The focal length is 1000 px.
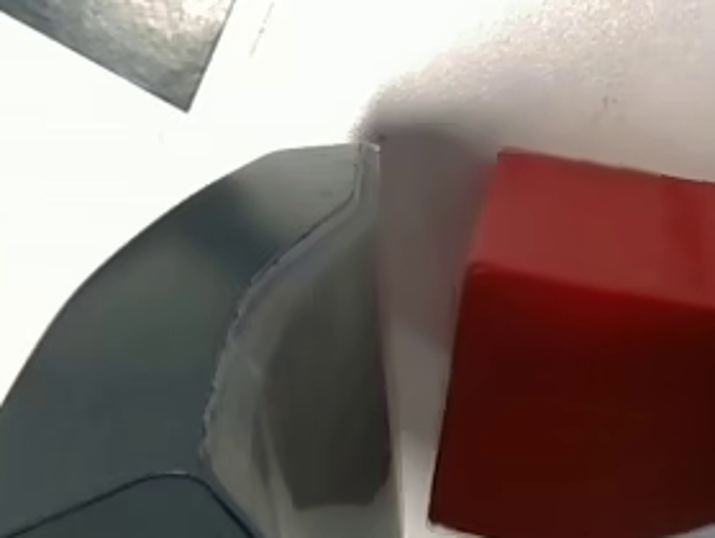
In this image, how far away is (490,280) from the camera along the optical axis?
11.5 centimetres

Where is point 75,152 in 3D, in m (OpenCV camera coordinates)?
(-0.047, -0.019, 0.166)

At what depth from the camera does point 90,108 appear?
0.531ft

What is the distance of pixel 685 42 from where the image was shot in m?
0.14

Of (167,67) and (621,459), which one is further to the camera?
(167,67)

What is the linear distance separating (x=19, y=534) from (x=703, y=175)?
11.0 centimetres

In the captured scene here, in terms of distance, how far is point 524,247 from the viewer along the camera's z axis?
0.12m

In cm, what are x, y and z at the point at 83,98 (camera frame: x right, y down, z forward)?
(-4.4, -2.8, 16.1)

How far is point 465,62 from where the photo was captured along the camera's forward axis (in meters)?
0.15

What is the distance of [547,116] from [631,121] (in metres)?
0.01

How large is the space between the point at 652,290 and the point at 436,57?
5.2 cm

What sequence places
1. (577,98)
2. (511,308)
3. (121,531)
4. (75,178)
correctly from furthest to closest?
(75,178)
(577,98)
(511,308)
(121,531)

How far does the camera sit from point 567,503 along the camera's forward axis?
122 mm

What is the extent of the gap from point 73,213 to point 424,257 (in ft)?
0.20

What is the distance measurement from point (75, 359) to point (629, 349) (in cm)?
6.1

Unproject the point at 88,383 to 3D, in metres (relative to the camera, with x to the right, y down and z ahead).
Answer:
(-0.023, 0.010, 0.084)

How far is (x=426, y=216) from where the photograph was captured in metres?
0.16

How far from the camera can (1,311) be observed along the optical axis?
18.4 centimetres

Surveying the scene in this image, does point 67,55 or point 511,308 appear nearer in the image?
point 511,308

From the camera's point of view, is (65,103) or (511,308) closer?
(511,308)

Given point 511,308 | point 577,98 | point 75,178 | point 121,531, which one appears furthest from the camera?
point 75,178

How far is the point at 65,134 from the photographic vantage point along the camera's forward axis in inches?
6.49

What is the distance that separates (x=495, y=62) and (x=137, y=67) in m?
0.06
